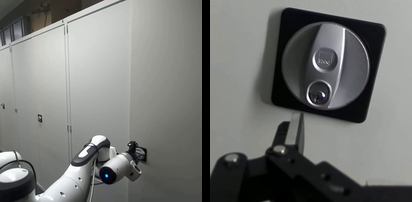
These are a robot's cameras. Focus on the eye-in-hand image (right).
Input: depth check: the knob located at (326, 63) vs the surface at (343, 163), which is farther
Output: Looks like the surface at (343, 163).
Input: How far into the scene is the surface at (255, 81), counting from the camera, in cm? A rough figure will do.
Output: 25 centimetres.
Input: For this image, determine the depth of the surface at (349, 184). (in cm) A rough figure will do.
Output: About 9 centimetres.
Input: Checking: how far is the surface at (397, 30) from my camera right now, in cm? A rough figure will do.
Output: Around 22 centimetres.
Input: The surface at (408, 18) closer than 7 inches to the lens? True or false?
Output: false
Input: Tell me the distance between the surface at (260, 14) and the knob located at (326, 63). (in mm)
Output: My estimate is 76 millimetres.
